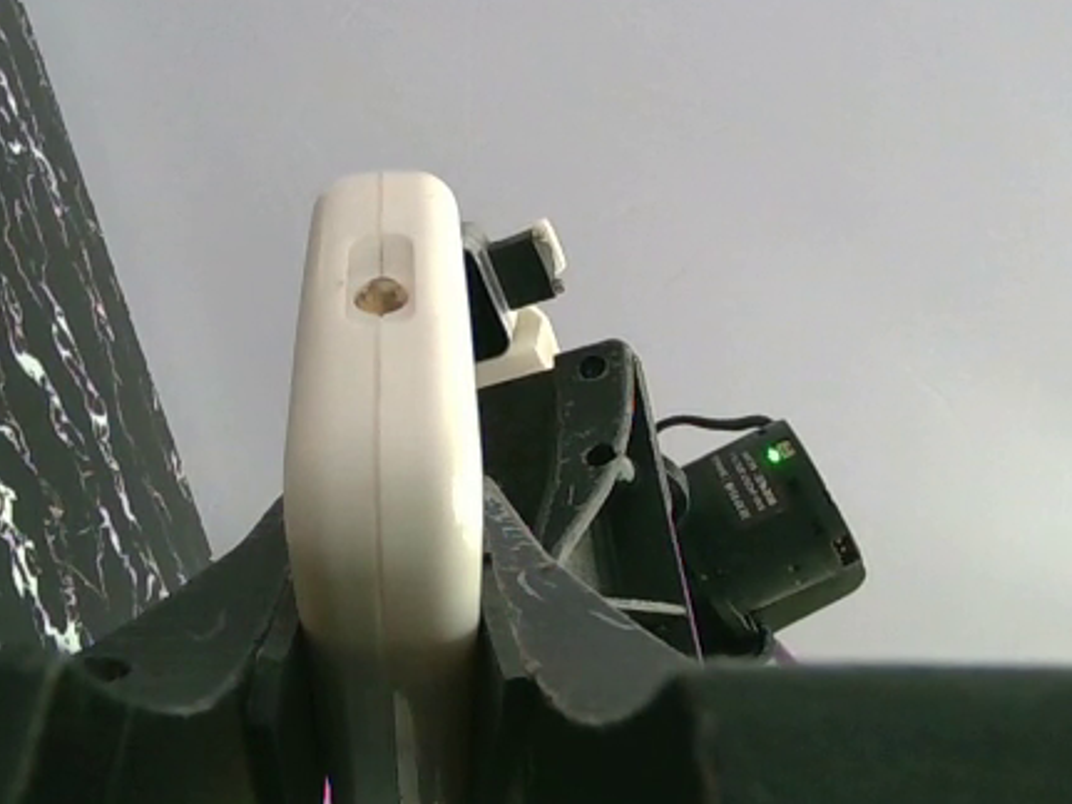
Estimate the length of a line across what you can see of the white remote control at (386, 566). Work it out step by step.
Actual size ≈ 1.6 cm
Endpoints: (292, 566), (478, 566)
Apparent size = 478 − 292 = 186 px
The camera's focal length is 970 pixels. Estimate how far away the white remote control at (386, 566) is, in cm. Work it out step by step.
Depth = focal length × actual size / apparent size = 970 × 1.6 / 186 = 8.3 cm
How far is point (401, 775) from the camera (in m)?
0.094
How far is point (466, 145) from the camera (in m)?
0.744
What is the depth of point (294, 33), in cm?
73.7
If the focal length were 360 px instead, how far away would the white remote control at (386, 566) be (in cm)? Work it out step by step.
Depth = focal length × actual size / apparent size = 360 × 1.6 / 186 = 3.1 cm
